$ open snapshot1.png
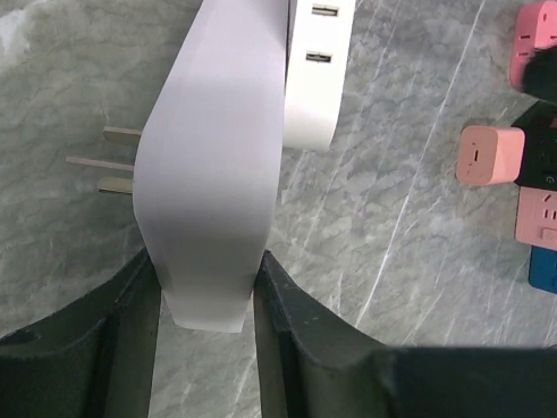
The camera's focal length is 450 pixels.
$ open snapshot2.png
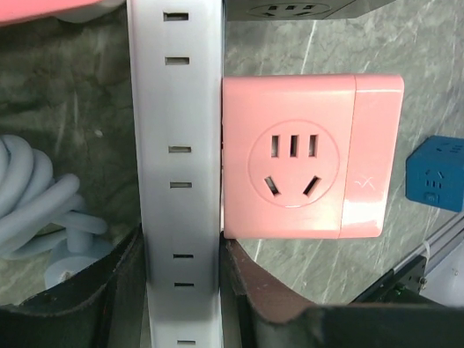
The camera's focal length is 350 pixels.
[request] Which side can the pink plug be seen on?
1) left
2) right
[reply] 2
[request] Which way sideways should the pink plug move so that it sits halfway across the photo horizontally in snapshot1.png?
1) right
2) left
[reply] 2
